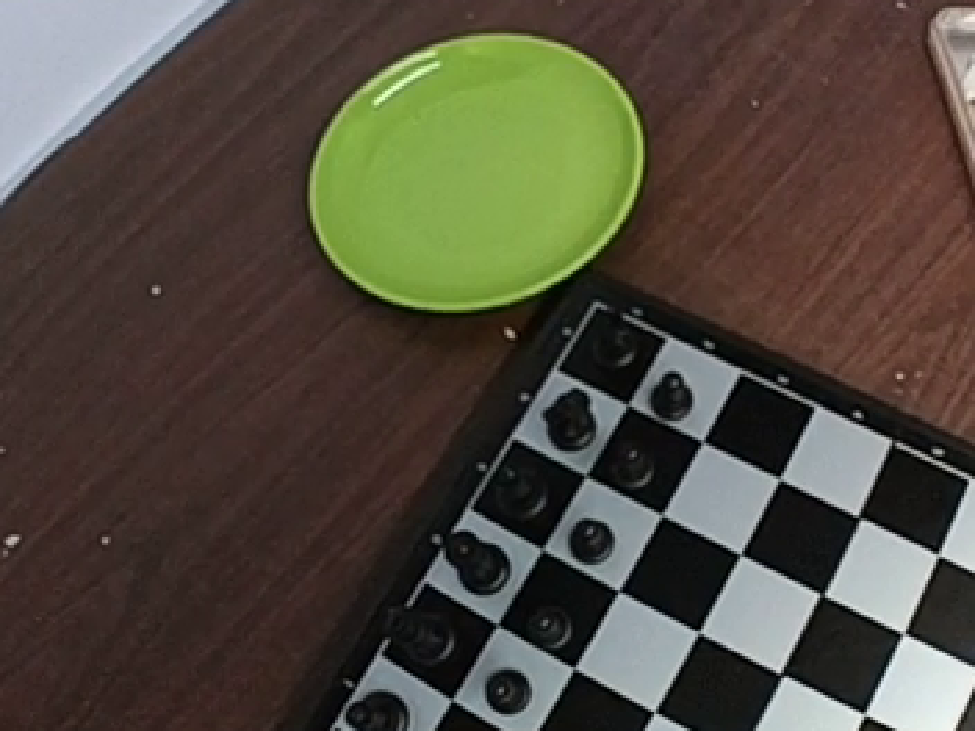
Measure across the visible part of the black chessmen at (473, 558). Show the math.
Actual size ≈ 2.6 cm
Edge pixels: (450, 535), (501, 586)
Apparent size = √((501 − 450)² + (586 − 535)²) = 72 px
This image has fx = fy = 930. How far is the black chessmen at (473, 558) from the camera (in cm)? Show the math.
Distance = focal length × actual size ÷ apparent size = 930 × 2.6 ÷ 72 = 33.6 cm
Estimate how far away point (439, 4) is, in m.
0.48
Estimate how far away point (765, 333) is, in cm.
37.4
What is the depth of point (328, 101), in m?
0.45
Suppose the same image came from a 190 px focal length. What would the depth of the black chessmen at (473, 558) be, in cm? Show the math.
Distance = focal length × actual size ÷ apparent size = 190 × 2.6 ÷ 72 = 6.9 cm
